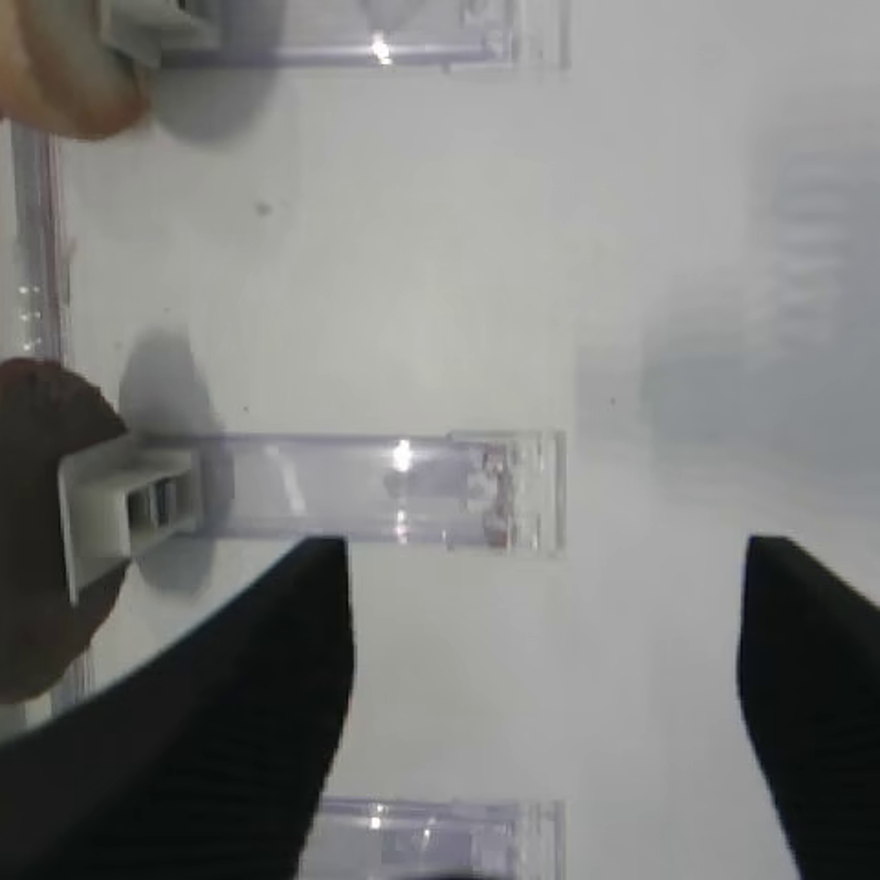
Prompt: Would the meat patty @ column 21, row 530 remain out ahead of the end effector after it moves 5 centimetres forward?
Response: yes

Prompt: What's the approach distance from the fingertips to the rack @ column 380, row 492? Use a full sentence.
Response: The approach depth from the fingertips to the rack @ column 380, row 492 is about 161 millimetres.

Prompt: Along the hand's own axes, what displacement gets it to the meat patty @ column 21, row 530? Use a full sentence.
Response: In the end effector's own frame, reaching the meat patty @ column 21, row 530 takes a move of 141 millimetres to the left, 51 millimetres down and 111 millimetres forward.

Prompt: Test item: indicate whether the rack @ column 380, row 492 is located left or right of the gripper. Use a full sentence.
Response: To bring the tool in line with the rack @ column 380, row 492, nudge it left.

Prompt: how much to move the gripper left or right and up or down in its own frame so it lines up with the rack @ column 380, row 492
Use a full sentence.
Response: To center the rack @ column 380, row 492 on the tool axis, the gripper moves 54 millimetres to the left and 65 millimetres down.

